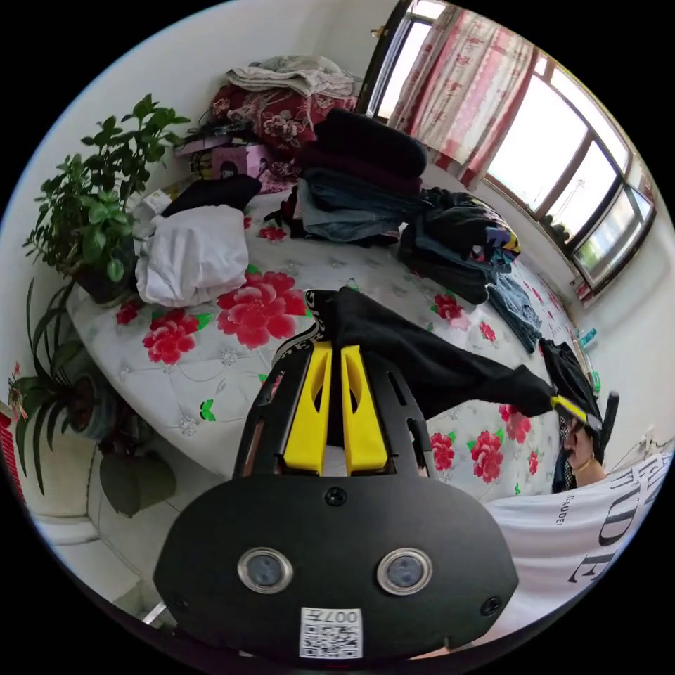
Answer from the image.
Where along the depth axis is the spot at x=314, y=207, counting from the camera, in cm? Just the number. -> 54.4
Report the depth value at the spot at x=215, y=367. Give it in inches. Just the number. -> 14.3
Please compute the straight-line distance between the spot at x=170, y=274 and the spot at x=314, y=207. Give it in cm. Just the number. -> 46.2
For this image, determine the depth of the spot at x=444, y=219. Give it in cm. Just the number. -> 47.4
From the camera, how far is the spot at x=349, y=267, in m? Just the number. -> 0.602
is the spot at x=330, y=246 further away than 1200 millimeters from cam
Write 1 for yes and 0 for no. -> 0
